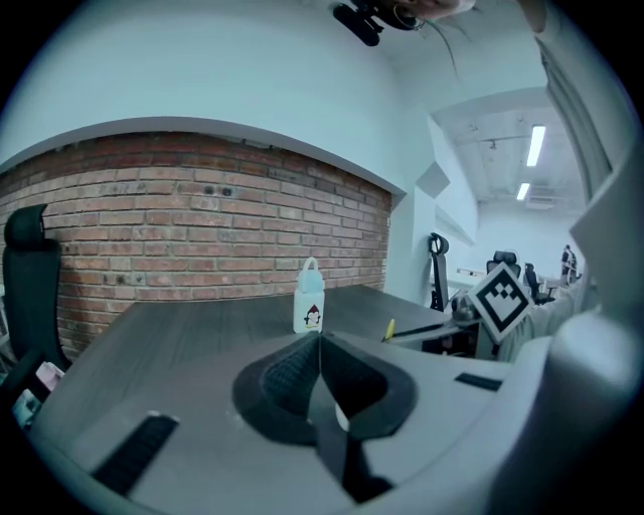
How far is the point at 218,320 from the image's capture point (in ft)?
1.34

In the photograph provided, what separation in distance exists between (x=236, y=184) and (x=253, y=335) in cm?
55.8

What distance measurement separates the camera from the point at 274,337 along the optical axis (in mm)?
379

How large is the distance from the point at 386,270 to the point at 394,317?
2.090 ft

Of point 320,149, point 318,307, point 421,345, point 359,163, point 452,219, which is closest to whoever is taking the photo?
point 421,345

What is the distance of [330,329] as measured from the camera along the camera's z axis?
0.45 meters

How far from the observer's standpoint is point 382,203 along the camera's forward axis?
101.1 centimetres

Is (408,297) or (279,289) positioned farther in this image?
(408,297)

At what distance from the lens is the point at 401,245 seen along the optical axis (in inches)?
39.83

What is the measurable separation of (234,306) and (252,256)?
211mm

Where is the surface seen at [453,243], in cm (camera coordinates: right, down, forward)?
(232.2, -24.0, 216.7)

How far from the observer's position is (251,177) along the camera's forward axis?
560 millimetres

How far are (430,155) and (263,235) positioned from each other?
115.5 cm

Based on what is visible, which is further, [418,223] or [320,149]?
[418,223]

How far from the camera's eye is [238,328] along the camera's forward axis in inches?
15.46

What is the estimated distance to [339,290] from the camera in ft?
2.69

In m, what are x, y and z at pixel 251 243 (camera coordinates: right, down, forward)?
(-0.289, -0.057, 0.598)
